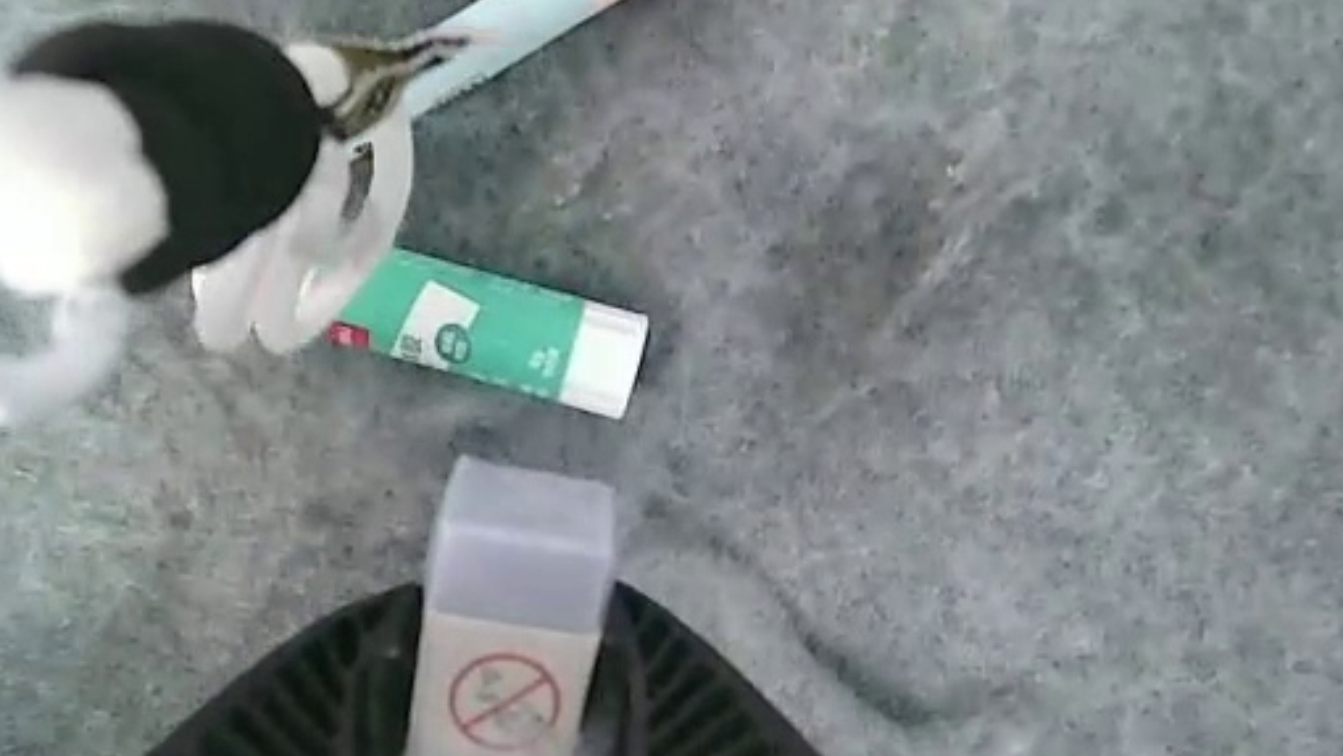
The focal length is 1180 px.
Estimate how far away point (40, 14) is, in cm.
22.1
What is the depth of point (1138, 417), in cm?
22.5
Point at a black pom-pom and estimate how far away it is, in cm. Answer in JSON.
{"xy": [201, 119], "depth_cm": 11.8}
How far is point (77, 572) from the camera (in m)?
0.248
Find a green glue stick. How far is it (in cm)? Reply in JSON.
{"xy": [483, 330], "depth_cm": 21.4}
